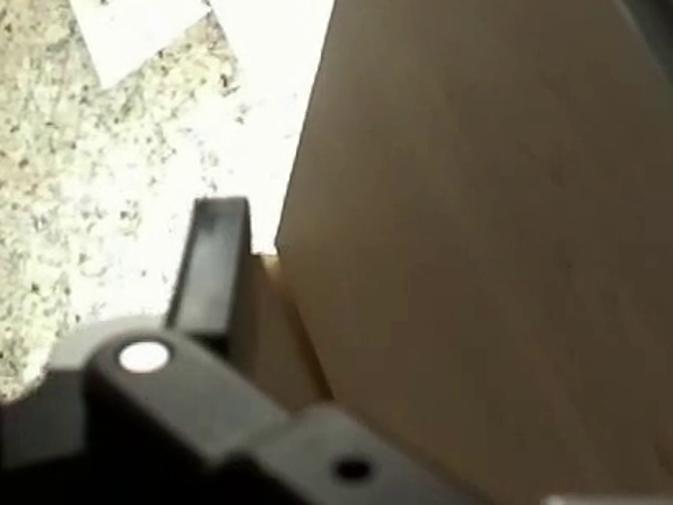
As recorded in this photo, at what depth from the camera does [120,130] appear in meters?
0.977

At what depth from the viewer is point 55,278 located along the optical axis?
1.002m

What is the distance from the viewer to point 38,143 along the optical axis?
3.364ft

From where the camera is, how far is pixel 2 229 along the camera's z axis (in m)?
1.040

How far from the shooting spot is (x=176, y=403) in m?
0.110

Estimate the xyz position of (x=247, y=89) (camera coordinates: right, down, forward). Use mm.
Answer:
(-67, -124, 905)

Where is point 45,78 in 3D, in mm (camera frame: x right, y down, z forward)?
(-249, -150, 1027)

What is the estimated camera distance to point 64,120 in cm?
101.1

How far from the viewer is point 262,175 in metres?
0.902

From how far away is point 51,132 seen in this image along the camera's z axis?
40.14 inches

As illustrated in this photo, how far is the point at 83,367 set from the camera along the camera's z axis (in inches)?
4.61

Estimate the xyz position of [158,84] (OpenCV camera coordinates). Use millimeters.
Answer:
(-142, -135, 960)

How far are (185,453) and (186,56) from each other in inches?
34.19
